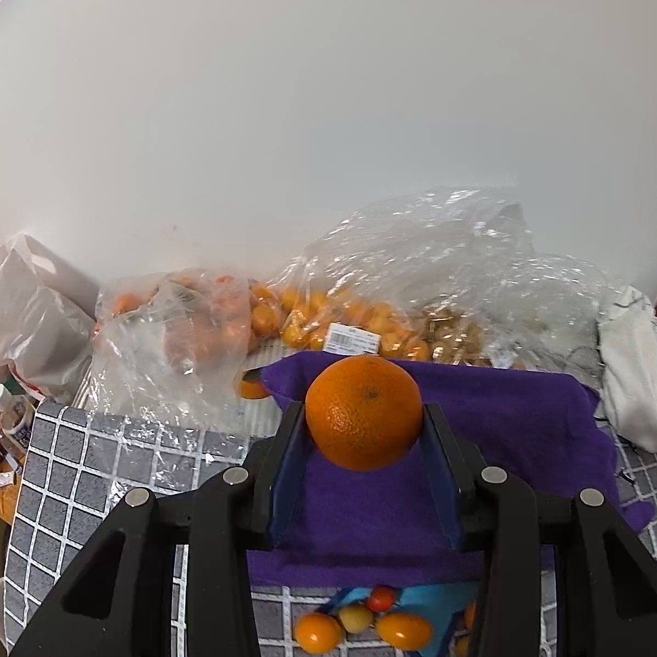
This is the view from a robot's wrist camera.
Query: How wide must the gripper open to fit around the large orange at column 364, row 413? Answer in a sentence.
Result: It measures about 0.038 metres.
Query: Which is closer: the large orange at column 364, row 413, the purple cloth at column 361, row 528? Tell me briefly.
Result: Looks like the large orange.
